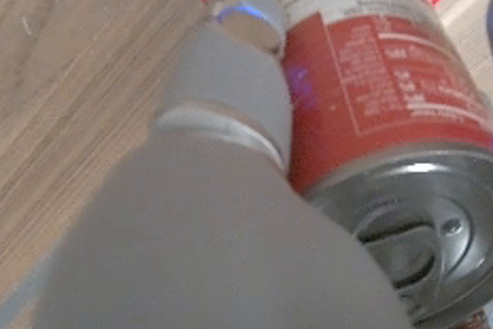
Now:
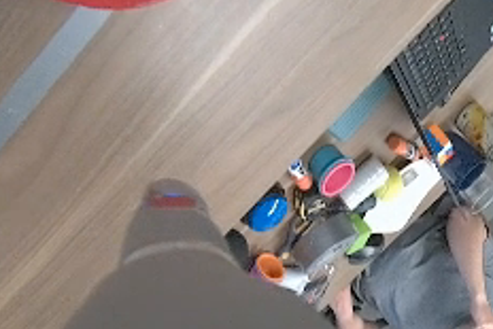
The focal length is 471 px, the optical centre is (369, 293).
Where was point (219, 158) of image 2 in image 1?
hidden
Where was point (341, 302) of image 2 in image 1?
hidden
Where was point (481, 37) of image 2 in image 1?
out of view
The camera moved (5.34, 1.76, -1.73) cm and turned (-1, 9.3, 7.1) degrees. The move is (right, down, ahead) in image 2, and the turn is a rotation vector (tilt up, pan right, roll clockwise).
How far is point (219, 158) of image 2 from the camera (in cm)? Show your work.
Match in image 1: hidden, so can't triangulate
Depth ≈ 48.0 cm
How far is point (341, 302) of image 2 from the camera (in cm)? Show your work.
Match in image 1: hidden, so can't triangulate
Depth ≈ 143.8 cm
